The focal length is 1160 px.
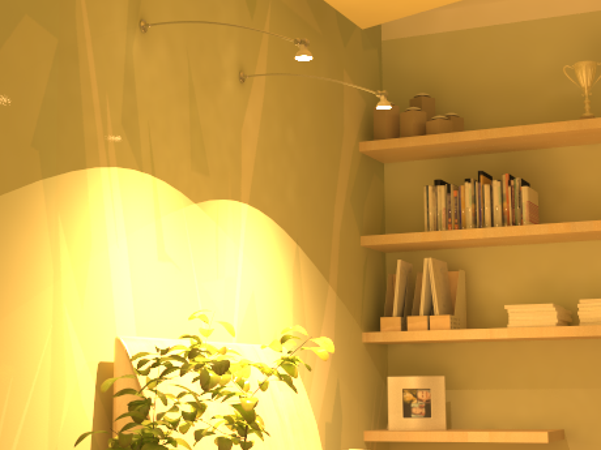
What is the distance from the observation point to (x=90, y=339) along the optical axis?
3011mm

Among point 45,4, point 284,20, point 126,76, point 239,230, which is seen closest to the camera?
point 45,4

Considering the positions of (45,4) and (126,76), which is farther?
(126,76)

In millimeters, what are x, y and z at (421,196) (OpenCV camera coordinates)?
(527, -125, 5045)

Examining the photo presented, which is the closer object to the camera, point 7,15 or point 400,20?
point 7,15

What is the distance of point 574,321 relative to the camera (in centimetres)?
471

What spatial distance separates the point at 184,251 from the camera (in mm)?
3484

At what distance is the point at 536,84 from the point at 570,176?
43 centimetres

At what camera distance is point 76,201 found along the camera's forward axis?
118 inches

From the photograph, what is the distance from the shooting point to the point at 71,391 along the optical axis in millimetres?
2918

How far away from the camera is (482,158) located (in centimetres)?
495

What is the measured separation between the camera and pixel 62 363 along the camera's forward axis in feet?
9.49

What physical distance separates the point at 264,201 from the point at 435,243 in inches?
40.2

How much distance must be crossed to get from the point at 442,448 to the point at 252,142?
1706 millimetres

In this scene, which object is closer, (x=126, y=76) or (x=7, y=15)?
(x=7, y=15)

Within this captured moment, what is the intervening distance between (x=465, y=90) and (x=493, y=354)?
45.0 inches

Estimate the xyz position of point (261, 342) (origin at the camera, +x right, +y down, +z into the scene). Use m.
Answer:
(-0.13, 0.40, 3.92)

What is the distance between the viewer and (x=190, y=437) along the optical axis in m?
3.10

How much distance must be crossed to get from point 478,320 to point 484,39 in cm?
122

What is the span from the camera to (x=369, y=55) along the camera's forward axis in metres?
5.05

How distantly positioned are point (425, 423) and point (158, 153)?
1.90 meters

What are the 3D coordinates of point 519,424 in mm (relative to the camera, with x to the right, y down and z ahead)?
(899, 820, 4749)

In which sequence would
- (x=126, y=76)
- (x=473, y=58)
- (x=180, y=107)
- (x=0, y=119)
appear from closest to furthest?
(x=0, y=119), (x=126, y=76), (x=180, y=107), (x=473, y=58)
